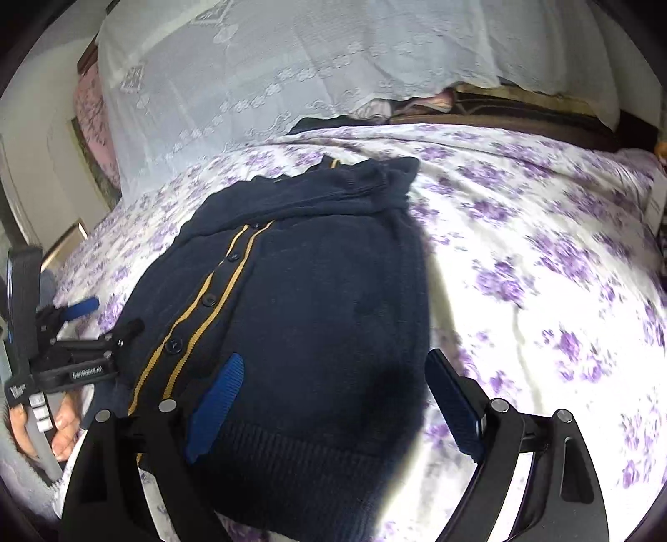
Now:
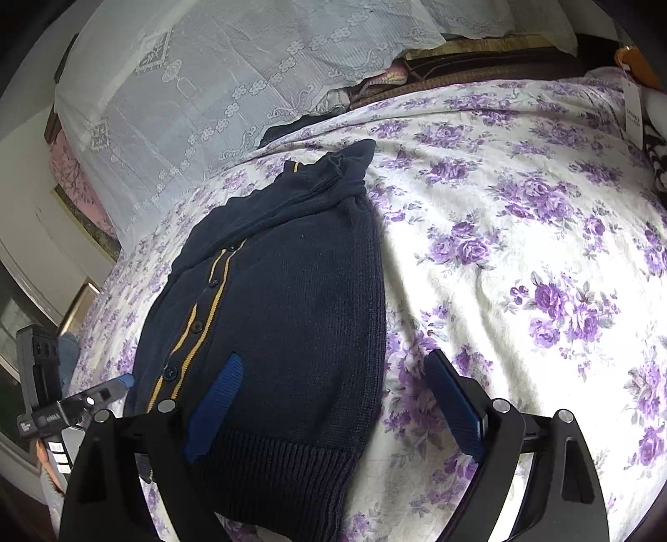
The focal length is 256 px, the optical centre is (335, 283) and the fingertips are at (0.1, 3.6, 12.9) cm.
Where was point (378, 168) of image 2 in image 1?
[421, 189]
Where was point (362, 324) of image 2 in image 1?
[409, 337]
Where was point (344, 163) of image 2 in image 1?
[390, 174]
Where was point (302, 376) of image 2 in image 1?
[334, 377]
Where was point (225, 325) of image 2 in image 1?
[246, 306]
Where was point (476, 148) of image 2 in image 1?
[516, 196]
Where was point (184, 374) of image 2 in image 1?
[191, 349]
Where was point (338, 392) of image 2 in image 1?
[376, 398]
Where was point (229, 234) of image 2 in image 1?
[256, 212]
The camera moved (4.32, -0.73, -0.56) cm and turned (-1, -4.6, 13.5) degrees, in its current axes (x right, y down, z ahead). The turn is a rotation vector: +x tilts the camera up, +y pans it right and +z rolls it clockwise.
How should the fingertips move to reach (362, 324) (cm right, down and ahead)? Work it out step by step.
Match in image 1: (409, 337)
Lens distortion: small
With the camera's turn undone = (409, 337) rotated by (1, 4.6, -13.5) degrees = (442, 312)
Shift in x = 442 − 362 = 80 px
Pixels from centre = 442 − 335 = 107 px
Depth = (focal length × move right − pixels from centre × move ahead) ÷ shift = (256 × 4.32 − 107 × (-0.56)) ÷ 80 = (1105.92 − (-59.92)) ÷ 80 = 1165.84 ÷ 80 = 14.6 cm
Right of the camera = (x − centre x) × depth ÷ focal length = (362 − 335) × 14.6 ÷ 256 = 1.5 cm
Down from the camera = (y − centre y) × depth ÷ focal length = (324 − 283) × 14.6 ÷ 256 = 2.3 cm
Offset = (right, down, depth) − fingertips = (1.5, 2.3, 14.6) − (0.1, 3.6, 12.9) = (1.4, -1.3, 1.7) cm
Between the fingers? no
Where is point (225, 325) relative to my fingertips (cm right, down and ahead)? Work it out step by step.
Match in image 1: (246, 306)
Lens distortion: too large to triangulate
Depth ≈ 18.4 cm
Right of the camera ≈ -8.6 cm
Down from the camera ≈ 3.2 cm
Offset = (right, down, depth) − fingertips = (-8.6, 3.2, 18.4) − (0.1, 3.6, 12.9) = (-8.7, -0.4, 5.5) cm
Between the fingers? no
